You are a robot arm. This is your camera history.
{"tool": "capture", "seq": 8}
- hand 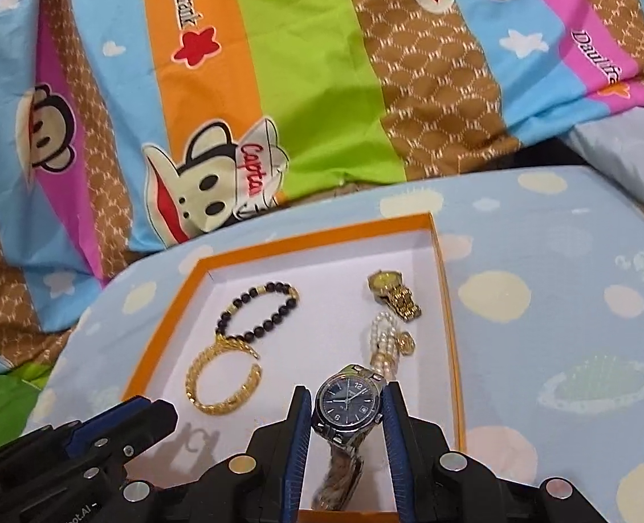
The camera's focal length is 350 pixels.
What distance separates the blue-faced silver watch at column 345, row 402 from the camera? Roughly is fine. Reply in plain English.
Looks like 5 inches.

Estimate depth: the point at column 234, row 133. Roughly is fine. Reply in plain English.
The camera is 17 inches from the point at column 234, row 133.

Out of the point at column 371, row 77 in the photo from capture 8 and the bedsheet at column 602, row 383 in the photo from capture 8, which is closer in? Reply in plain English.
The nearer one is the bedsheet at column 602, row 383 in the photo from capture 8.

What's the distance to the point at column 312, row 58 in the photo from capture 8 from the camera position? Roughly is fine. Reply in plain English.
Depth: 16 inches.

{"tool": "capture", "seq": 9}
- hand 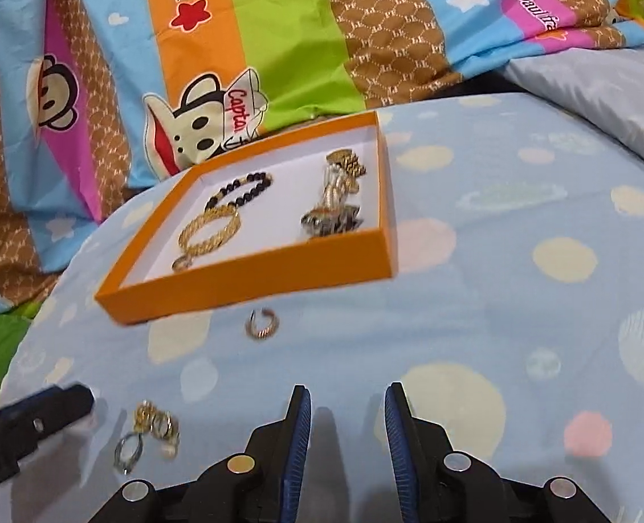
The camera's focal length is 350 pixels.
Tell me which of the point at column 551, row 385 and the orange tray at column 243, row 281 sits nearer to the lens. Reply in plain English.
The nearer one is the point at column 551, row 385.

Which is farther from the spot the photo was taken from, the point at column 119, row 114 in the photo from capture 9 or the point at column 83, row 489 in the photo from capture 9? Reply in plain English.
The point at column 119, row 114 in the photo from capture 9.

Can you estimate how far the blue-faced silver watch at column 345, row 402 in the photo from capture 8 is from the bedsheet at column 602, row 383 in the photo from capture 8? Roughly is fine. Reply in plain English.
That's roughly 5 inches.

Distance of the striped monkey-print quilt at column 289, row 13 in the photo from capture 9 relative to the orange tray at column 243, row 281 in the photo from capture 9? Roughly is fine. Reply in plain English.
Somewhere around 19 inches.

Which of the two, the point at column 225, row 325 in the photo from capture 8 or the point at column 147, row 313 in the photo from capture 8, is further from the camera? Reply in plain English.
The point at column 147, row 313 in the photo from capture 8, I'd say.

